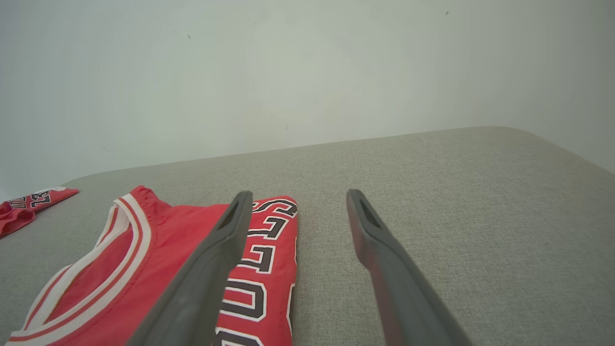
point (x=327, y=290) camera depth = 19.0 centimeters.
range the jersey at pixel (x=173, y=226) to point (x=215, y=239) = 18.9 centimeters.
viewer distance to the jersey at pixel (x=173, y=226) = 23.6 centimeters.
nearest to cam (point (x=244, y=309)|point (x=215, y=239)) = Point (x=215, y=239).
